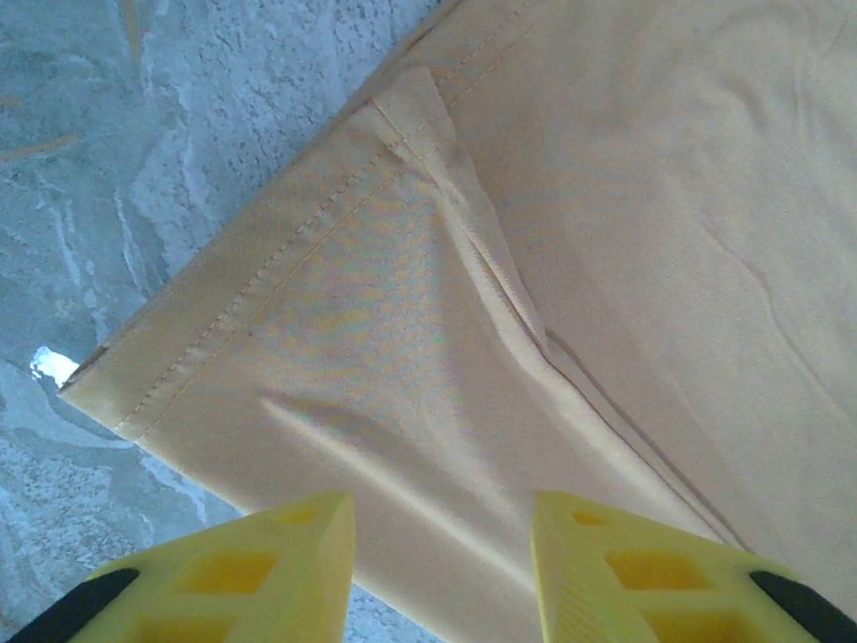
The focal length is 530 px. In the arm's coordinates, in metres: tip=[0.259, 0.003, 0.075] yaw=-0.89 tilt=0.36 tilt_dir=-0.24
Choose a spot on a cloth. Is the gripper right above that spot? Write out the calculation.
Cloth: pixel (403, 403)
Spot straight below the gripper: (380, 397)
Offset right in the picture ≈ 0.007 m
Offset up in the picture ≈ -0.003 m
Picture right, in the arm's axes = (cos(yaw), sin(yaw)) = (cos(-0.89), sin(-0.89)) = (0.629, -0.777)
Picture up, in the arm's axes = (-sin(yaw), cos(yaw)) = (0.777, 0.629)
Move = offset right · picture right + offset up · picture up = 0.007 · (0.629, -0.777) + (-0.003) · (0.777, 0.629) = (0.002, -0.007) m
Target = tip + move = (0.259, 0.003) + (0.002, -0.007) = (0.261, -0.004) m
Distance to move = √(0.002² + (-0.007)²) = 0.007 m
Lined up (within 0.02 m)? 0.007 < 0.02, so yes
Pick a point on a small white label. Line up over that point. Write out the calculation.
Small white label: pixel (51, 365)
Spot straight below the gripper: (380, 397)
Offset right in the picture ≈ -0.080 m
Offset up in the picture ≈ 0.017 m
Picture right, in the arm's axes = (cos(yaw), sin(yaw)) = (cos(-0.89), sin(-0.89)) = (0.629, -0.777)
Picture up, in the arm's axes = (-sin(yaw), cos(yaw)) = (0.777, 0.629)
Move = offset right · picture right + offset up · picture up = -0.080 · (0.629, -0.777) + 0.017 · (0.777, 0.629) = (-0.037, 0.073) m
Target = tip + move = (0.259, 0.003) + (-0.037, 0.073) = (0.222, 0.076) m
Distance to move = √((-0.037)² + 0.073²) = 0.082 m
Lined up already (within 0.02 m)? 0.082 ≥ 0.02, so no
